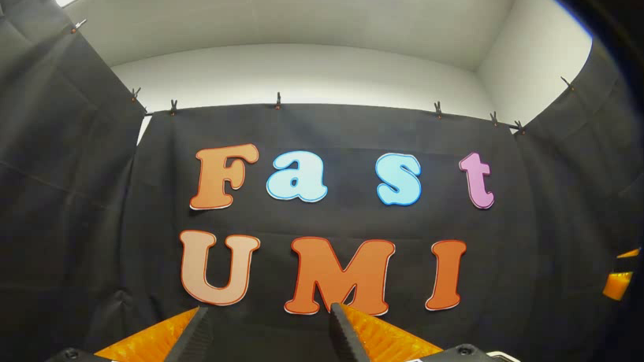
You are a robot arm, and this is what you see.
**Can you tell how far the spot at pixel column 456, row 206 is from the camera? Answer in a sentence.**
From where the picture was taken, the spot at pixel column 456, row 206 is about 0.844 m away.

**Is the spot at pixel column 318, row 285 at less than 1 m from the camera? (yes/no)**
yes

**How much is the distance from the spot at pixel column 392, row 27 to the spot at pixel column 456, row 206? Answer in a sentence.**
Measured point to point, the spot at pixel column 392, row 27 and the spot at pixel column 456, row 206 are 2.041 m apart.

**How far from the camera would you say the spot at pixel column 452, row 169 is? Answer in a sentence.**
The spot at pixel column 452, row 169 has a depth from the camera of 0.913 m.

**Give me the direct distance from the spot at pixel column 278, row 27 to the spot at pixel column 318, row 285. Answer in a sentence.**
The spot at pixel column 278, row 27 and the spot at pixel column 318, row 285 sit about 2.365 m from each other.

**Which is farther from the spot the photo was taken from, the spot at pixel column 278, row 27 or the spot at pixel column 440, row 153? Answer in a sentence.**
Of the spot at pixel column 278, row 27 and the spot at pixel column 440, row 153, the camera is farther from the spot at pixel column 278, row 27.

